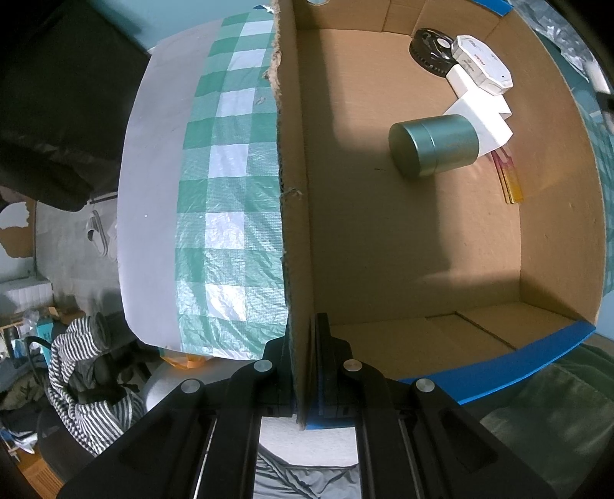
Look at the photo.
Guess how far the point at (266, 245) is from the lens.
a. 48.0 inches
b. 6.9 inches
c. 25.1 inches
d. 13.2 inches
b.

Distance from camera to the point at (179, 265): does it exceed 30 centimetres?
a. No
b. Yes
a.

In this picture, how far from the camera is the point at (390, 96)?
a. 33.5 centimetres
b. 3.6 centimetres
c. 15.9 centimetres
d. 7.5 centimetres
c.

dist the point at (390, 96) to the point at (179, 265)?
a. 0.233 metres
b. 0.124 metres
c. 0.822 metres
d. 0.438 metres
a.

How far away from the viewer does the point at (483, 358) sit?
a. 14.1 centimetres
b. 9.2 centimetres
b.

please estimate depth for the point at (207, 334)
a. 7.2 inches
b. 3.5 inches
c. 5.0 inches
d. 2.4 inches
a.

